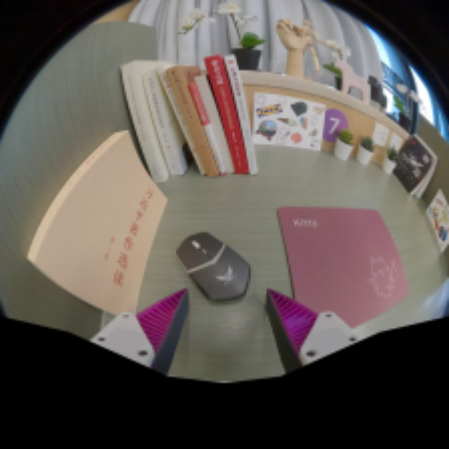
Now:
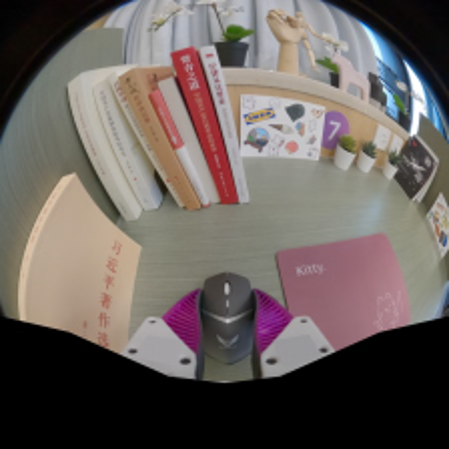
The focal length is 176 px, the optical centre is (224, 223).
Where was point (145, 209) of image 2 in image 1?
[172, 175]
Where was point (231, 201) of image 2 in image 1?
[243, 171]
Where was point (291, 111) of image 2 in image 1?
[296, 107]
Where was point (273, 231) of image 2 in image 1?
[276, 194]
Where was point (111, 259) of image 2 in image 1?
[143, 200]
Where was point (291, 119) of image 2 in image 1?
[295, 114]
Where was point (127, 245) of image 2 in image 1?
[157, 195]
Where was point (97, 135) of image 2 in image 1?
[143, 109]
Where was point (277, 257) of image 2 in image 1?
[278, 211]
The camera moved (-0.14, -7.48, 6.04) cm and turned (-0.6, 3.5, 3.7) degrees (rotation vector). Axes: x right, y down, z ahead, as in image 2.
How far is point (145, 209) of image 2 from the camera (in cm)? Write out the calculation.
In image 1: (172, 175)
Lens distortion: too large to triangulate
Depth by eye: about 28.9 cm
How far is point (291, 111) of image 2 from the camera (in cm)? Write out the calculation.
In image 1: (296, 107)
Lens distortion: too large to triangulate
Depth by eye: about 31.6 cm
